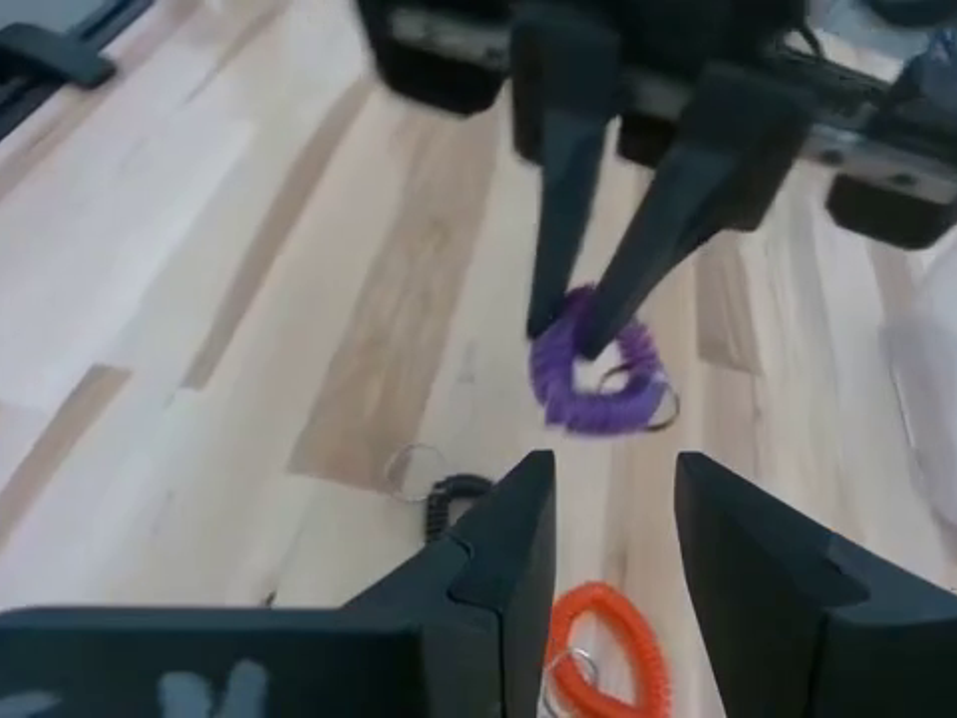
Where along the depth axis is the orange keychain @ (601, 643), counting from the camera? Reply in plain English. The distance between the lens and the orange keychain @ (601, 643) is 24.8 cm.
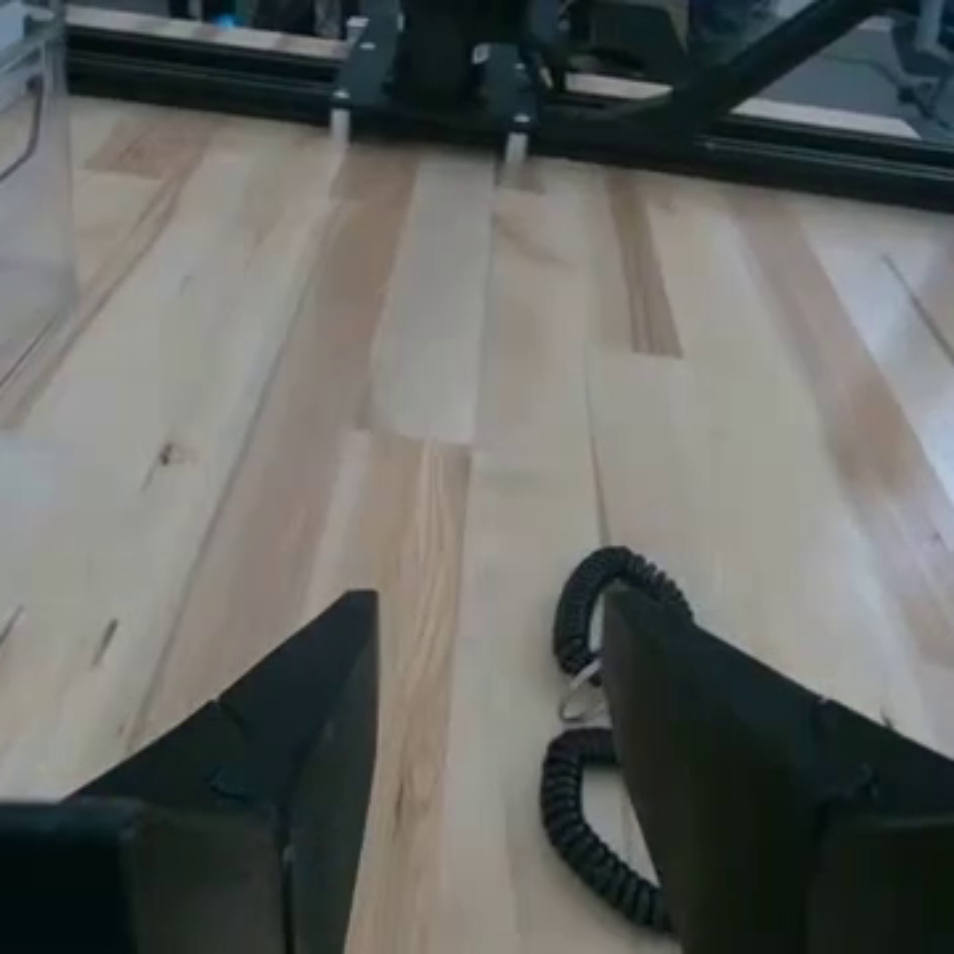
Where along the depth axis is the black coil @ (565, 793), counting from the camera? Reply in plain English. The distance between the lens and the black coil @ (565, 793) is 21.2 cm.
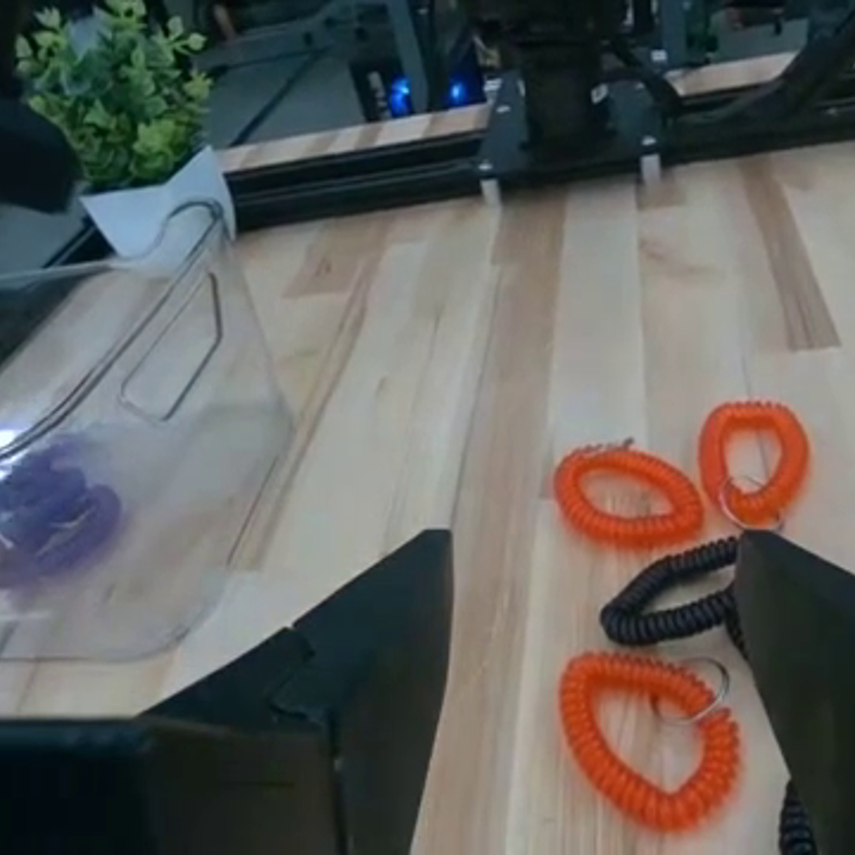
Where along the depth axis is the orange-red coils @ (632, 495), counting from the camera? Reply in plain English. The distance between the lens and the orange-red coils @ (632, 495) is 30.7 cm.
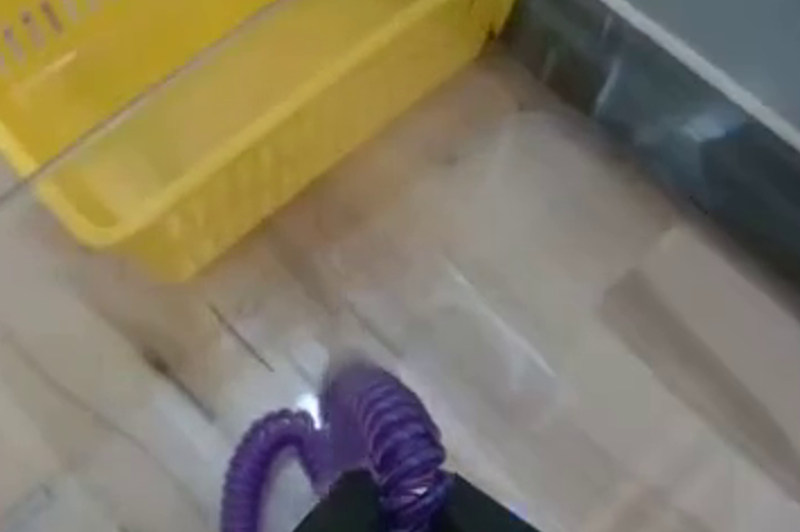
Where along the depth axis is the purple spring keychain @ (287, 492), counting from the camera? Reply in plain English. The distance between the lens and the purple spring keychain @ (287, 492) is 18.6 cm.
